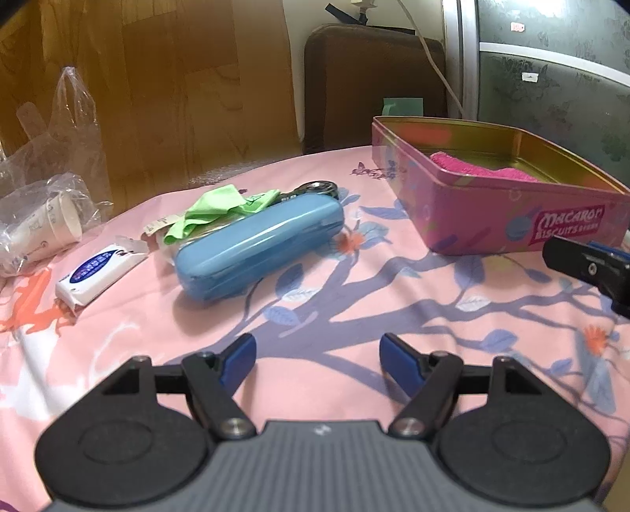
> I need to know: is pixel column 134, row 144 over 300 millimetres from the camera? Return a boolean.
true
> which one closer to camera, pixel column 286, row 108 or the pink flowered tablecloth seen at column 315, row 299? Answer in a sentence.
Looking at pixel column 286, row 108 and the pink flowered tablecloth seen at column 315, row 299, what sits nearer the lens is the pink flowered tablecloth seen at column 315, row 299.
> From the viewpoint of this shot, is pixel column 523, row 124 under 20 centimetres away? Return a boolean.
false
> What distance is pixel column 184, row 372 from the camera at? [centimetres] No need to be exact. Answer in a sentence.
The estimated depth of pixel column 184, row 372 from the camera is 8 centimetres.
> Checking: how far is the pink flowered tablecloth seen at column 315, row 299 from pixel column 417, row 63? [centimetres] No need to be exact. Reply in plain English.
Straight-line distance, the pink flowered tablecloth seen at column 315, row 299 to pixel column 417, row 63: 58 centimetres.
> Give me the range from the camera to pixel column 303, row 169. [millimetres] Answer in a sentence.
Measured from the camera, pixel column 303, row 169 is 418 millimetres away.
